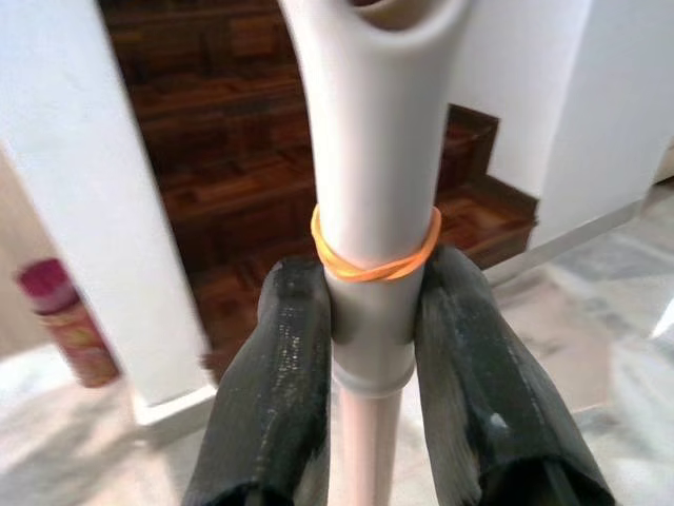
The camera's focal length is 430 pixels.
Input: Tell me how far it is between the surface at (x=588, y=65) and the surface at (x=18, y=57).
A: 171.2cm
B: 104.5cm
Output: B
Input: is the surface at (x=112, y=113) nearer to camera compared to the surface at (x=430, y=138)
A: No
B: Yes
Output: A
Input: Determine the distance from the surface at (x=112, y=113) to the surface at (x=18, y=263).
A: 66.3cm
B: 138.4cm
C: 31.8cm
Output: A
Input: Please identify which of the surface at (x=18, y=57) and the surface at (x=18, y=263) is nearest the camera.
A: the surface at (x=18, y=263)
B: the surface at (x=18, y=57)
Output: B
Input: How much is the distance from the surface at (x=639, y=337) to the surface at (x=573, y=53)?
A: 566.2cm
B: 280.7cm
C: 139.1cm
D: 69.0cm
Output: D
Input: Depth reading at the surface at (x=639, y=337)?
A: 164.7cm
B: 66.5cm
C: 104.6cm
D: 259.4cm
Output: C
